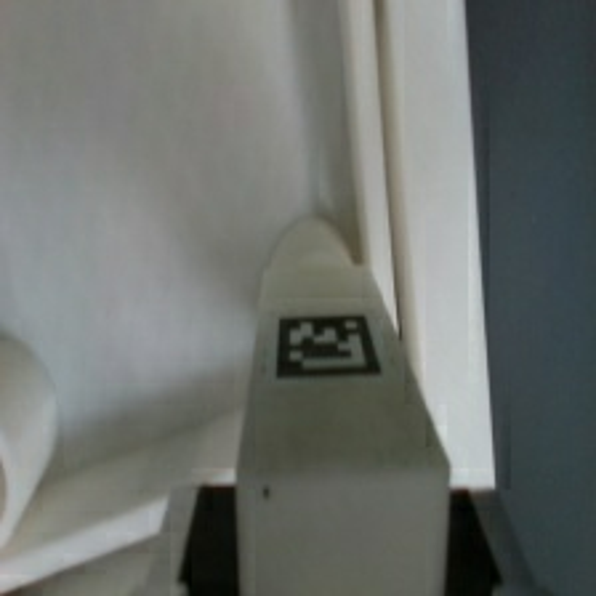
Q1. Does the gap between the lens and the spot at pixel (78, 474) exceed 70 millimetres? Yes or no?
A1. yes

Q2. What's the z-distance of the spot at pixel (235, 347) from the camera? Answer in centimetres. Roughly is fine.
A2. Looks like 16 centimetres.

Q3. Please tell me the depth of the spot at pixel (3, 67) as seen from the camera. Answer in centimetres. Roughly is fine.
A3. I'd estimate 14 centimetres.

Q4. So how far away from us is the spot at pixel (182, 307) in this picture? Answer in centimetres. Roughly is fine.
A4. 15 centimetres.

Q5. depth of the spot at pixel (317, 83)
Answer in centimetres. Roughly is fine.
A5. Estimated at 14 centimetres.

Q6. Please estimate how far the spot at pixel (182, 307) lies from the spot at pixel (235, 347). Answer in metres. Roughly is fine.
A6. Somewhere around 0.02 metres.

